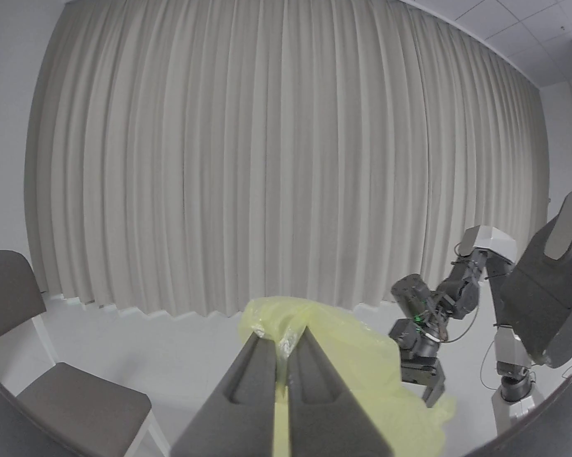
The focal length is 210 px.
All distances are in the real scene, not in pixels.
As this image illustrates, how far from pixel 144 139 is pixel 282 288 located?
1417mm

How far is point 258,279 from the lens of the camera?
1472mm

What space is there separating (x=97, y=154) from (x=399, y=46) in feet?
7.996

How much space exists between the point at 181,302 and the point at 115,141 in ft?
4.144

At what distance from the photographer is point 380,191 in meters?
1.419

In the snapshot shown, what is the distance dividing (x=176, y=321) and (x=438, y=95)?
8.782 feet

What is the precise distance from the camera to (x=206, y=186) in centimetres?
133.7

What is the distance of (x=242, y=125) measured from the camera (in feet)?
4.170

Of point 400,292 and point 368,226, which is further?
point 368,226

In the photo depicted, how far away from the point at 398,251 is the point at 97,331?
2.247 meters

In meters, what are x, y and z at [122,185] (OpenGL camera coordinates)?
(-1.162, 0.289, -1.246)

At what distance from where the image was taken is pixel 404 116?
1.313m

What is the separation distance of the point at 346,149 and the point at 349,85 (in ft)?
1.529

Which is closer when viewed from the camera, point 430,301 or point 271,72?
point 430,301

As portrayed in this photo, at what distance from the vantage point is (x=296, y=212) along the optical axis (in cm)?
141.1

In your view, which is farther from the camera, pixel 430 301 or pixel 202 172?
pixel 202 172

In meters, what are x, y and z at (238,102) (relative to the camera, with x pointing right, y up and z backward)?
(-0.308, 0.829, -1.238)

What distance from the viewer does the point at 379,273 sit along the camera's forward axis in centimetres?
155.0

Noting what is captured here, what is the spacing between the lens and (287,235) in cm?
143.0

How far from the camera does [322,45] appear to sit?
1181 mm

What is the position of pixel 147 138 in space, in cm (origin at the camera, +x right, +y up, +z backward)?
(-94.9, 60.4, -121.2)
